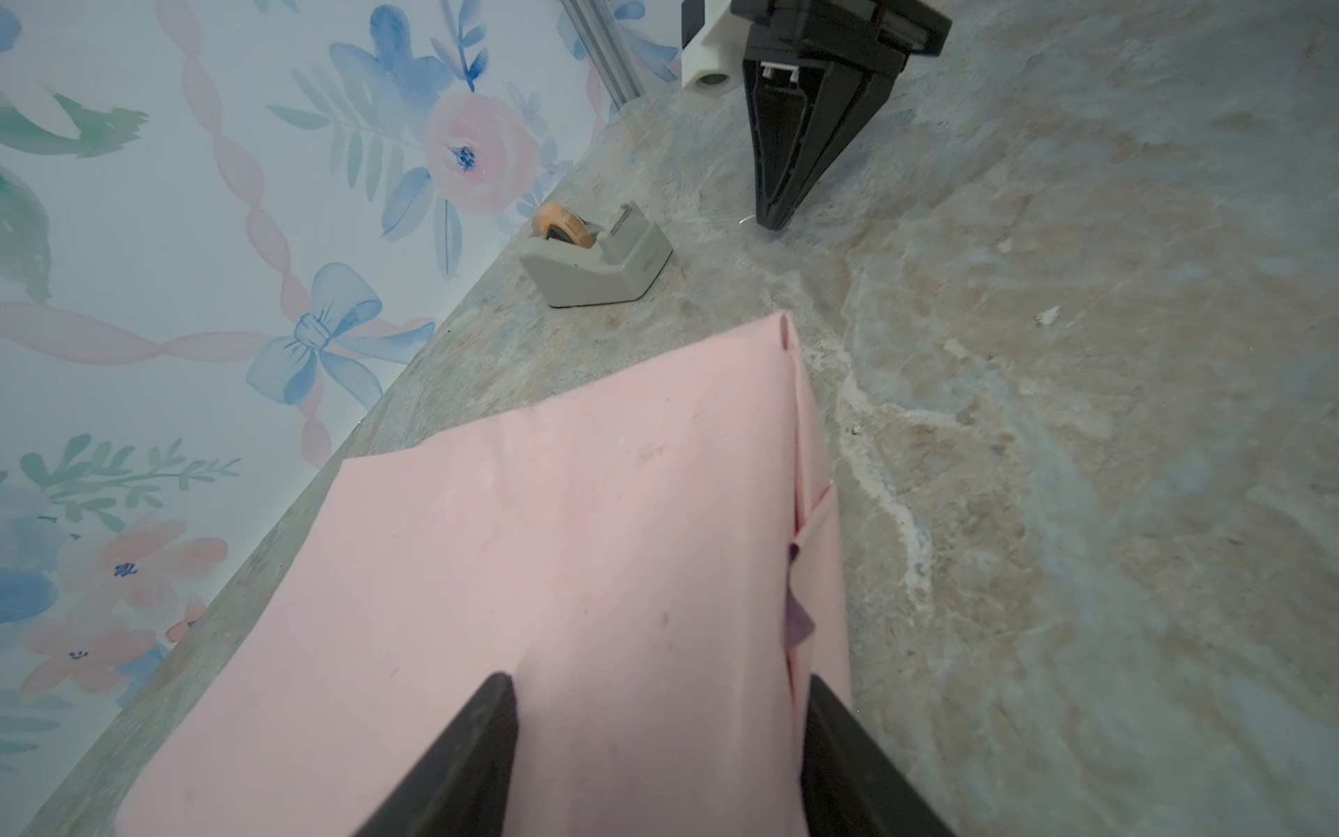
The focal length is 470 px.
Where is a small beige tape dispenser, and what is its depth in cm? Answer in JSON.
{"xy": [593, 259], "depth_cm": 32.8}
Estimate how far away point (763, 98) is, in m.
0.252
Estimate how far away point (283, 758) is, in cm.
12.6
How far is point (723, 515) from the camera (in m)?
0.091
